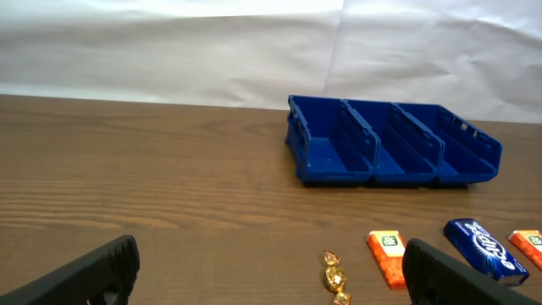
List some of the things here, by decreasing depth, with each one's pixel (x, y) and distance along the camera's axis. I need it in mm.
1. blue plastic bin: [328, 141], 518 mm
2. blue plastic bin: [409, 152], 446 mm
3. blue plastic bin: [471, 155], 436 mm
4. blue snack package: [478, 246], 301 mm
5. orange small box: [388, 247], 297 mm
6. gold wrapped candy: [335, 278], 266 mm

